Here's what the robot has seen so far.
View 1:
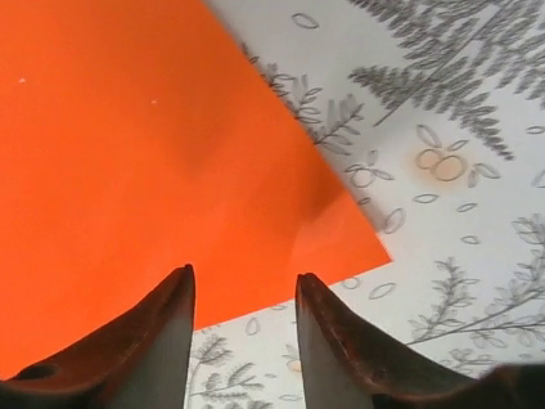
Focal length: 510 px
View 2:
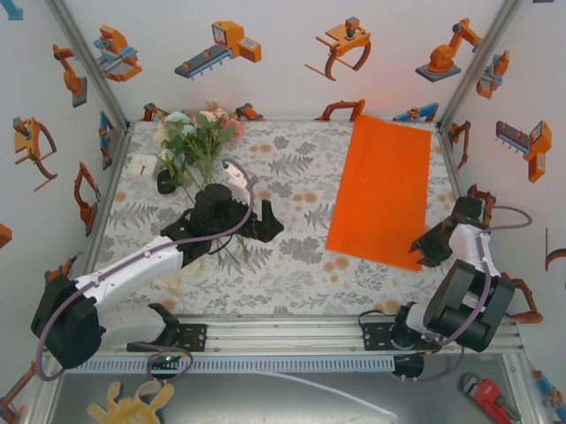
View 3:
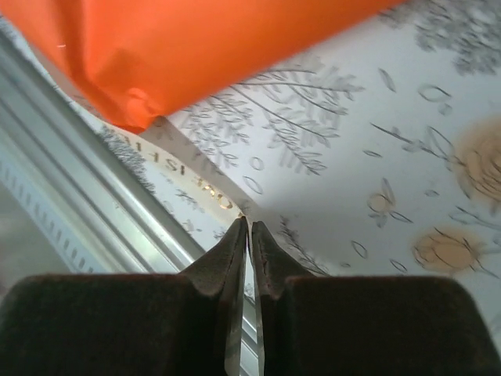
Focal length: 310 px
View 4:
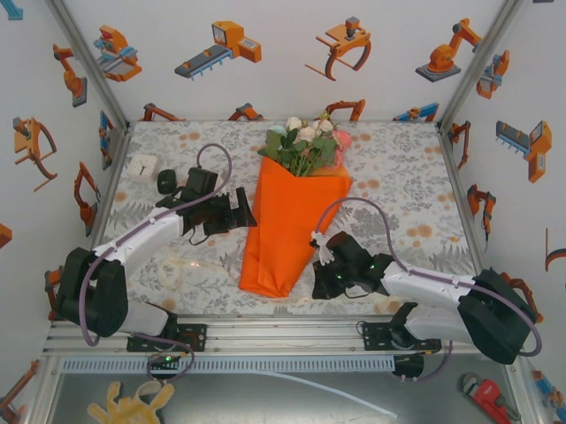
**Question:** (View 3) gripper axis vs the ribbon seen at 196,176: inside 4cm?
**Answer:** yes

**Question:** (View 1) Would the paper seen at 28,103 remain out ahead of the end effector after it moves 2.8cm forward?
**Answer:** yes

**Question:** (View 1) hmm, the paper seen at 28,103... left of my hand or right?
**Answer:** Should be left.

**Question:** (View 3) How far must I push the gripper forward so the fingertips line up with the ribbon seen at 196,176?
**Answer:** It's 2.9cm.

